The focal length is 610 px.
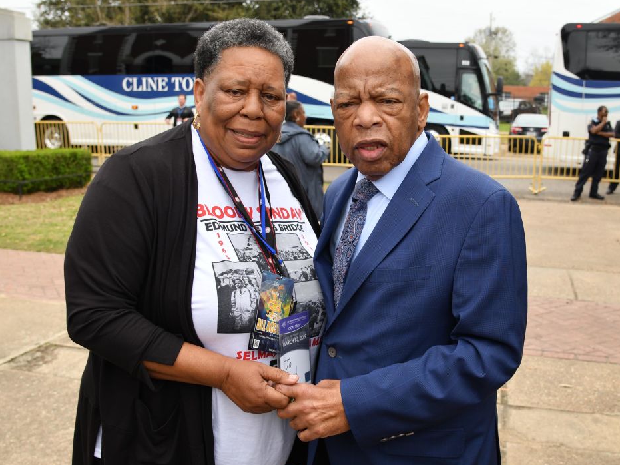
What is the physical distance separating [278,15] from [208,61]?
34679 millimetres

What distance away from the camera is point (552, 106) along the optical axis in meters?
16.1

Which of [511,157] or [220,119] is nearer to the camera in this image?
[220,119]

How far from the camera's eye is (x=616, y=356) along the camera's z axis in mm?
4659

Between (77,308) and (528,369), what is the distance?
363cm

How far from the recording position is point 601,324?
5.38 metres

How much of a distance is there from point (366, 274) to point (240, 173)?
63 cm

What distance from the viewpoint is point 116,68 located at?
726 inches

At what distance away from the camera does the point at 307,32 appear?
55.4 ft

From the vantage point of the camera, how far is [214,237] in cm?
179

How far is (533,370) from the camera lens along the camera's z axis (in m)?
4.41

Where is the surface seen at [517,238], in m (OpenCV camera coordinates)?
(0.53, 0.01, 1.56)

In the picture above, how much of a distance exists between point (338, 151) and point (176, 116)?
14.0 feet

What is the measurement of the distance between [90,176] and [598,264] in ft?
31.9

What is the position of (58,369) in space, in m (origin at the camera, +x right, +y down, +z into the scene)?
(-1.74, 0.95, 4.17)

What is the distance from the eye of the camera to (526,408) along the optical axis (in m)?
3.85

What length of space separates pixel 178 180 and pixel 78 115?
1921cm

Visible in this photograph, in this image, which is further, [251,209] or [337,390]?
[251,209]

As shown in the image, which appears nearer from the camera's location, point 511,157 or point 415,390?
point 415,390

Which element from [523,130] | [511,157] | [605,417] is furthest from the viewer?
[523,130]

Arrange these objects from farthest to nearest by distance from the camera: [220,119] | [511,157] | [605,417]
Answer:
[511,157], [605,417], [220,119]

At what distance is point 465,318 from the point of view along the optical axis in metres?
1.52

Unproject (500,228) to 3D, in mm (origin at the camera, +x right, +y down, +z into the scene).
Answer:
(477, -11, 1536)
